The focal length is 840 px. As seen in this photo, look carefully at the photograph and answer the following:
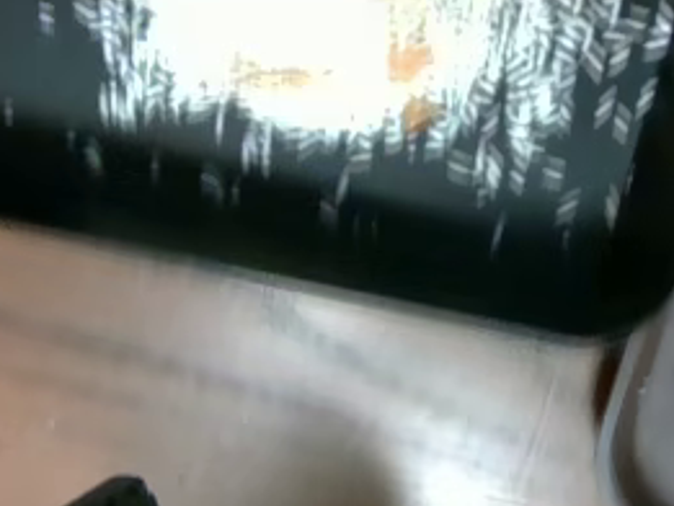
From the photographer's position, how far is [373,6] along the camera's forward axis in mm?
228

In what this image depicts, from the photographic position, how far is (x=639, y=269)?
22.5 cm

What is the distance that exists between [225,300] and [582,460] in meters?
0.125

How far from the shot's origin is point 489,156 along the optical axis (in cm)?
24.1

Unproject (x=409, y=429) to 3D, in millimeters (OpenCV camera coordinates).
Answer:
(24, 57, 272)

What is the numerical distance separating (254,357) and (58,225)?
7.6cm

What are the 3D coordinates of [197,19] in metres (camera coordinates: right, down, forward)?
(-0.037, -0.064, 0.237)

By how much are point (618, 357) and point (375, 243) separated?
3.29 inches

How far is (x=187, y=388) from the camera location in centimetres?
27.6

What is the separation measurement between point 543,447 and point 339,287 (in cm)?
9.9

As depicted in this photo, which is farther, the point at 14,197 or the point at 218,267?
the point at 14,197

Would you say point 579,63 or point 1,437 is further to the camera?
point 1,437

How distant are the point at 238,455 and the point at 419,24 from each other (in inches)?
5.84

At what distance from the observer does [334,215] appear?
250 millimetres

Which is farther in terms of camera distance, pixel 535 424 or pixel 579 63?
pixel 535 424

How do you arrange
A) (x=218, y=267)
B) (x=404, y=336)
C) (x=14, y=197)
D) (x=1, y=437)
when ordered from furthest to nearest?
(x=1, y=437)
(x=404, y=336)
(x=14, y=197)
(x=218, y=267)

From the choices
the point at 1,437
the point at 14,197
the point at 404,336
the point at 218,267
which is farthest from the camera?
the point at 1,437

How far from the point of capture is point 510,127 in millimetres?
237

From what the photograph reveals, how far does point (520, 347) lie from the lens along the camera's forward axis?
0.259m

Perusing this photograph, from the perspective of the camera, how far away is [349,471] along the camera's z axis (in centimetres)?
27.9

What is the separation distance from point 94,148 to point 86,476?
109 mm

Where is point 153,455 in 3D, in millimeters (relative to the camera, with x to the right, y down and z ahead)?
(-57, 65, 284)

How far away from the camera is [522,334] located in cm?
21.4
